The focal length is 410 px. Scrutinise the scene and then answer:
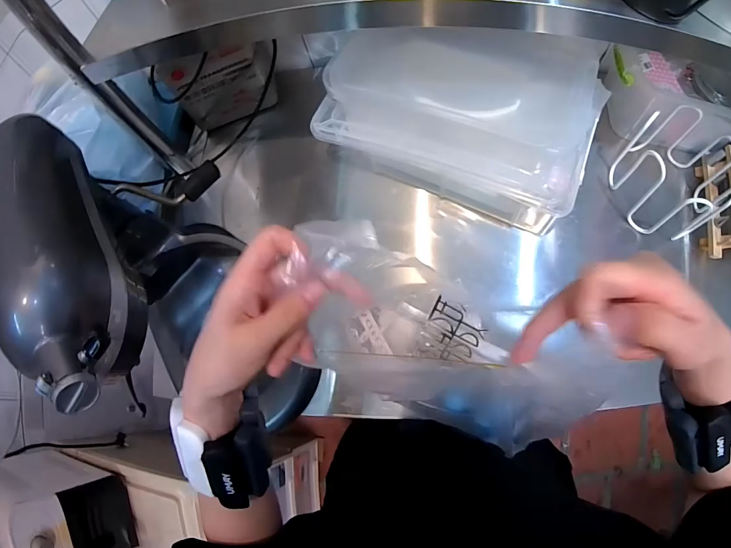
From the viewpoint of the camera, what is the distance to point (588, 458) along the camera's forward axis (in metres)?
1.127

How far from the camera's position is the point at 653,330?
0.155 metres

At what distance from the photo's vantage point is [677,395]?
0.725 feet

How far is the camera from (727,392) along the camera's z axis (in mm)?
188

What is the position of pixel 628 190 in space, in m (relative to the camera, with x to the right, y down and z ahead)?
(0.414, -0.136, 0.549)

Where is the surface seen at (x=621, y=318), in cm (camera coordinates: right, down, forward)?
(11.7, 2.1, 16.3)

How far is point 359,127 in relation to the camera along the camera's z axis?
51.5 cm

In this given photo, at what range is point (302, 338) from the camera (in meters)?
0.269

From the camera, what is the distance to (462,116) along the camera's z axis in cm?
48.0

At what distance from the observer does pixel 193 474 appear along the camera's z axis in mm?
263

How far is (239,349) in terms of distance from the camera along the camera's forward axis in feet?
0.760

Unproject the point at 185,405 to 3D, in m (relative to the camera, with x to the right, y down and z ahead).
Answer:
(-0.126, 0.088, 0.253)
